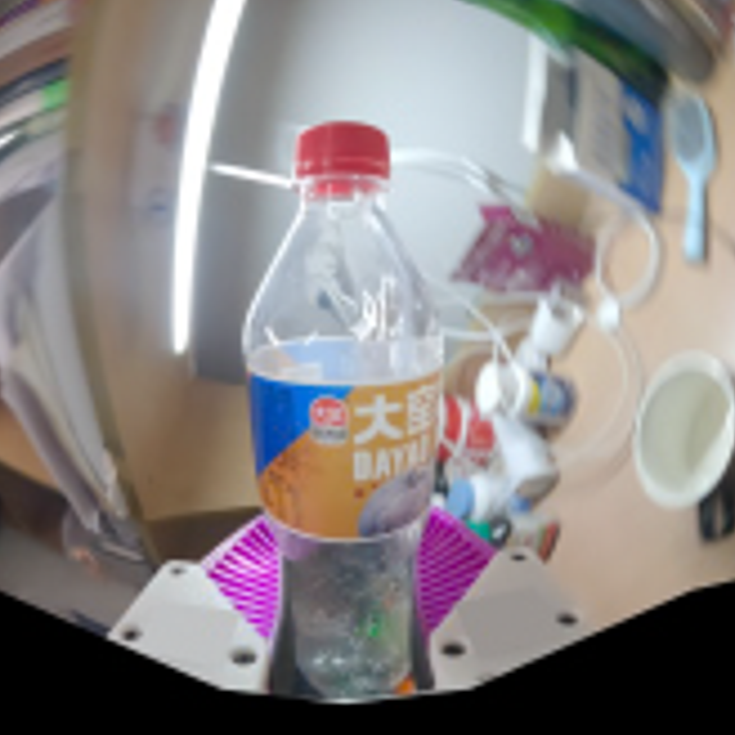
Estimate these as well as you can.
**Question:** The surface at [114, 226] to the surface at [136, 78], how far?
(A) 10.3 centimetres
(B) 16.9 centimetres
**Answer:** (A) 10.3 centimetres

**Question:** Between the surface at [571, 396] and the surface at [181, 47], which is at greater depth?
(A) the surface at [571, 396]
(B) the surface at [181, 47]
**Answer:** (A) the surface at [571, 396]

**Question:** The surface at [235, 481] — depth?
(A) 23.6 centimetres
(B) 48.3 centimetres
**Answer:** (B) 48.3 centimetres

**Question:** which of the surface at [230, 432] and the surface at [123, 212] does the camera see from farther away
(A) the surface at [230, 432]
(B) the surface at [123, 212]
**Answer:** (A) the surface at [230, 432]

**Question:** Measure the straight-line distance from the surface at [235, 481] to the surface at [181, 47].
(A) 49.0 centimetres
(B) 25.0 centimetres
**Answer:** (A) 49.0 centimetres

